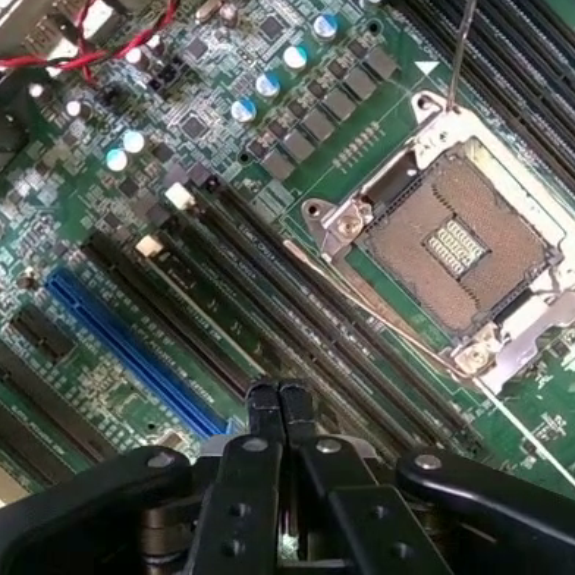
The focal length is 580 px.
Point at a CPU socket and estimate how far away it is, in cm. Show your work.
Location: (467, 239)
Endpoints: (409, 293), (536, 171)
Span in the image = √((536 − 409)² + (293 − 171)²) = 176 px
True span ≈ 6.5 cm
Distance = focal length × true span / span in the image = 580 × 6.5 / 176 = 21.4 cm
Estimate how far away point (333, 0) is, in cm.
20.9
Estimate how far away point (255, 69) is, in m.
0.21
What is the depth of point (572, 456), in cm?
22.3
